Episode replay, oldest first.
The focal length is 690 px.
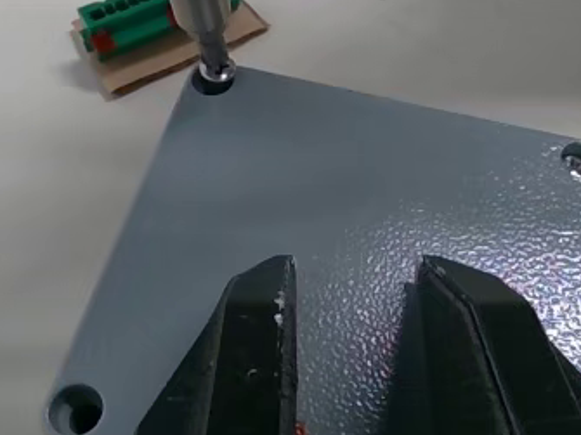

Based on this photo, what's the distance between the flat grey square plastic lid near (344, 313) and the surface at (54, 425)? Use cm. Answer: 4
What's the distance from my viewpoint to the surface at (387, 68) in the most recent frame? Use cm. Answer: 22
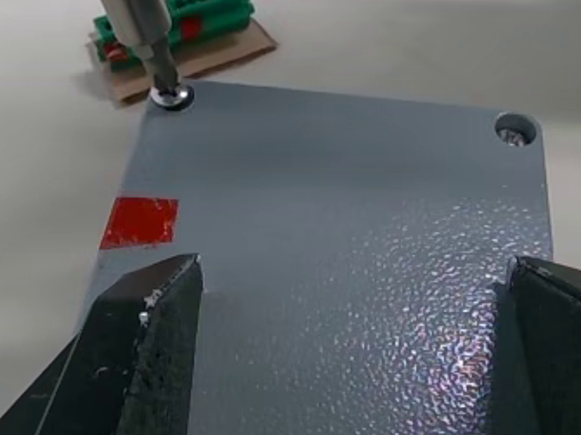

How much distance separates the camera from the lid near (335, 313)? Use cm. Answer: 10
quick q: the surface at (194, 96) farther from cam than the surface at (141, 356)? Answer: Yes.
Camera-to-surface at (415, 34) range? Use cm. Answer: 24
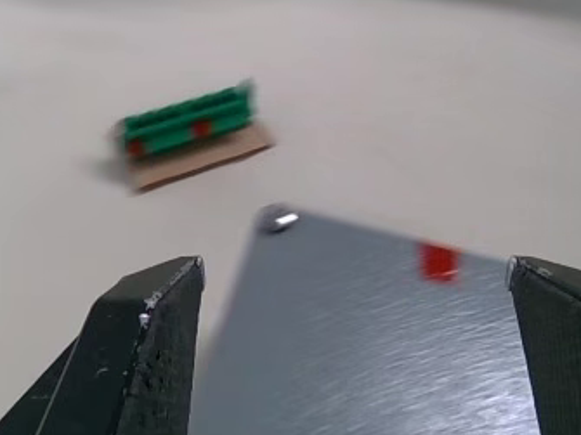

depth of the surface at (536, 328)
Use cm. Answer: 9
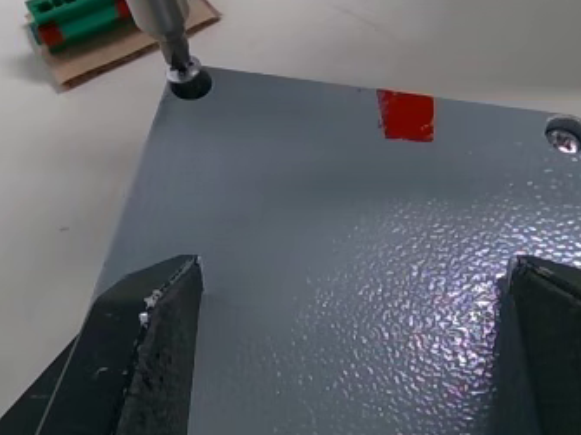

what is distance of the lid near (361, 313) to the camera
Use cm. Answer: 10
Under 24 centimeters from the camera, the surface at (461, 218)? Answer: Yes.
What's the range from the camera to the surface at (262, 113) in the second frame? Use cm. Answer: 12
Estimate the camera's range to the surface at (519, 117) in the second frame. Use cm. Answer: 12
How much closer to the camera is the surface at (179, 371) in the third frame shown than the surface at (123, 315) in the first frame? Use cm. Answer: 2
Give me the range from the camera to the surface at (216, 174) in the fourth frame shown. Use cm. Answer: 12
